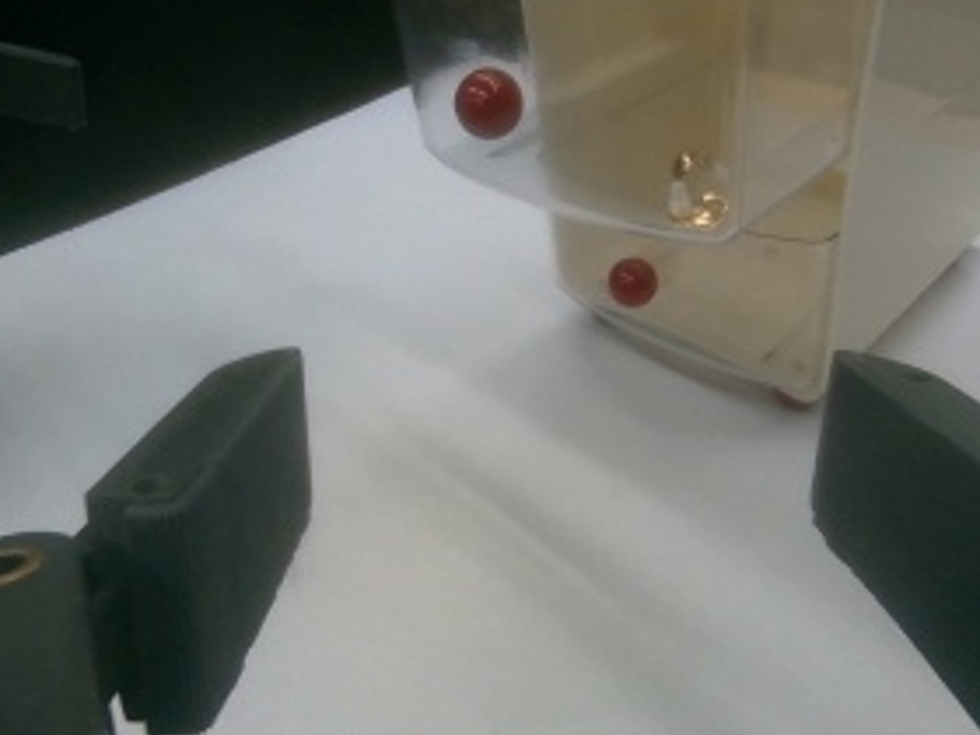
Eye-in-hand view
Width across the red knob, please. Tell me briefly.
Approximately 0.016 meters.
